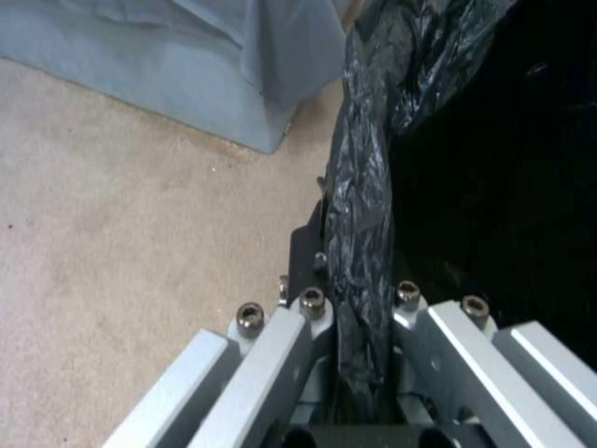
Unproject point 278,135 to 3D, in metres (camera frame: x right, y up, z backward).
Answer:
(-0.035, 0.130, -0.561)

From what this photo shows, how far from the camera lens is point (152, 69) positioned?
55.2 cm

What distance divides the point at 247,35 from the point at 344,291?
1.117 ft

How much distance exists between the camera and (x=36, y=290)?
1.625 feet

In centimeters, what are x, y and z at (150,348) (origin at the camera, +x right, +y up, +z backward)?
(-21.2, -12.8, -43.9)

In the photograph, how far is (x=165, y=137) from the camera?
62.3 centimetres

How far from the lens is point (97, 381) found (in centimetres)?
42.5

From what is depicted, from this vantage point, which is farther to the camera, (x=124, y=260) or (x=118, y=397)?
(x=124, y=260)

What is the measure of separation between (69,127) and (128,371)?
1.559 feet

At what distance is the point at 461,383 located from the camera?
0.260 feet

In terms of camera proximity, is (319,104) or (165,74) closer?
(165,74)

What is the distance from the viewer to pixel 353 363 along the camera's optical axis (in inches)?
3.98

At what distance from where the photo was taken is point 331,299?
0.117 metres

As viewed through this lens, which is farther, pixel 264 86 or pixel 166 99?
pixel 166 99

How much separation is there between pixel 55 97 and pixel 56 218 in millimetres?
299

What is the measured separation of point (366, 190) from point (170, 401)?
0.260 feet

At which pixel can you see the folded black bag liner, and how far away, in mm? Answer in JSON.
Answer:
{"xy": [361, 205], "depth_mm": 112}

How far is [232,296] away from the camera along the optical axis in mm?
464
